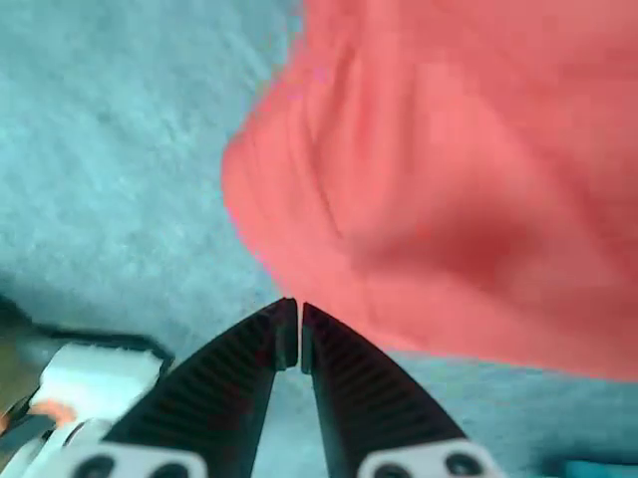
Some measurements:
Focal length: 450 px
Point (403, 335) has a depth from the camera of 17.7 centimeters.
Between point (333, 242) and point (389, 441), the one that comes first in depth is point (389, 441).
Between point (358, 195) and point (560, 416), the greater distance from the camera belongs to point (560, 416).
